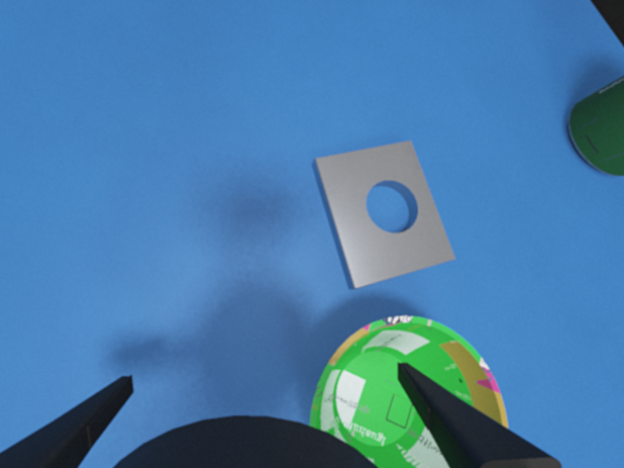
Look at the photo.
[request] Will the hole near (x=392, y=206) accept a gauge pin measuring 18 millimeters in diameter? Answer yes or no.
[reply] Yes
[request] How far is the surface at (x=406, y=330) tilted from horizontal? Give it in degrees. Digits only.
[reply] 64
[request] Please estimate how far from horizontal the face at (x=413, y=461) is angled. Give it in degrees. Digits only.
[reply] 57
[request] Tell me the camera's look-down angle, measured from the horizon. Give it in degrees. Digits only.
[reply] 73
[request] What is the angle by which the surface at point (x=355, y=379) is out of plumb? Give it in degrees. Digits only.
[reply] 90
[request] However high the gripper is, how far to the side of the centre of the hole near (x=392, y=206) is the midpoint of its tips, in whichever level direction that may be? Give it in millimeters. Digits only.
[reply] 110
